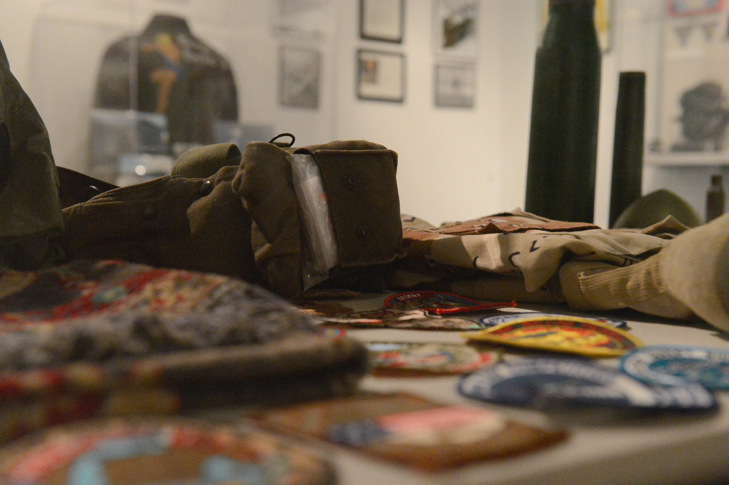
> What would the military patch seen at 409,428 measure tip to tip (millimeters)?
Estimated 111 mm.
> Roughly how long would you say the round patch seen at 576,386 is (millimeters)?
Approximately 97 mm.
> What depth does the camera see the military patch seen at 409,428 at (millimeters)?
The military patch seen at 409,428 sits about 368 mm away.
